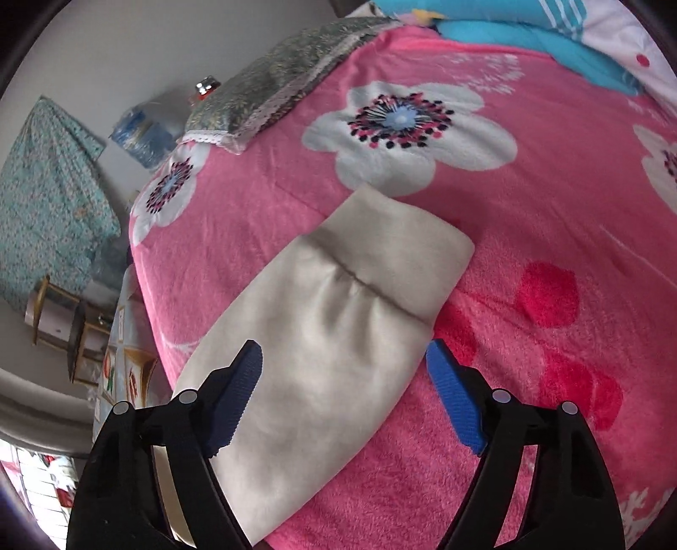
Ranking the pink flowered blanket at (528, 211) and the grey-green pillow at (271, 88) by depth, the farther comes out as the grey-green pillow.
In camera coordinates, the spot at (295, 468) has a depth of 0.14 m.
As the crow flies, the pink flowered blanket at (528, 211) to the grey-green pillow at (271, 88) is 0.39 m.
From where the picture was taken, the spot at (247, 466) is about 0.15 m away.
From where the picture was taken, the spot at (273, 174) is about 0.29 m away.
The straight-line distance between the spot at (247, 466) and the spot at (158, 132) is 1.64 m.
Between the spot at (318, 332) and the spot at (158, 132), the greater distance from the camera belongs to the spot at (158, 132).
